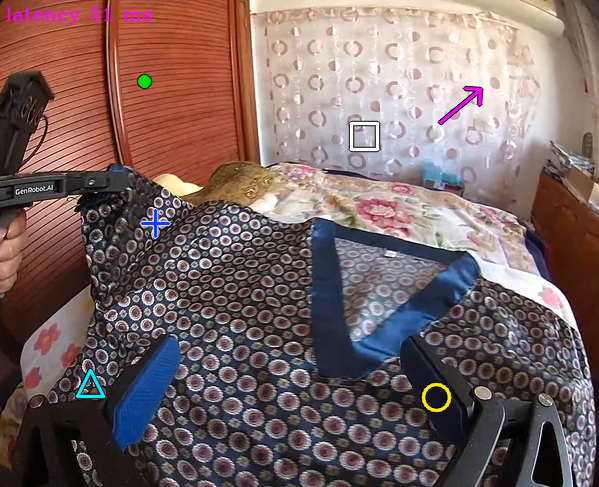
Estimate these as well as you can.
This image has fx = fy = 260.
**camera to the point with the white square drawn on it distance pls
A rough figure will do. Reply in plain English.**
186 centimetres from the camera.

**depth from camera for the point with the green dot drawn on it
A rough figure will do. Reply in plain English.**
Looks like 70 centimetres.

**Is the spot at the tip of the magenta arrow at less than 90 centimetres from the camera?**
no

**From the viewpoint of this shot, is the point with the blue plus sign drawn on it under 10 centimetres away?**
no

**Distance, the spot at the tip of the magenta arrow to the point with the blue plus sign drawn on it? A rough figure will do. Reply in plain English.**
approx 207 centimetres

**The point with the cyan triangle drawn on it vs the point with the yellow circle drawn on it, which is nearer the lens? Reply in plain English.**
The point with the yellow circle drawn on it.

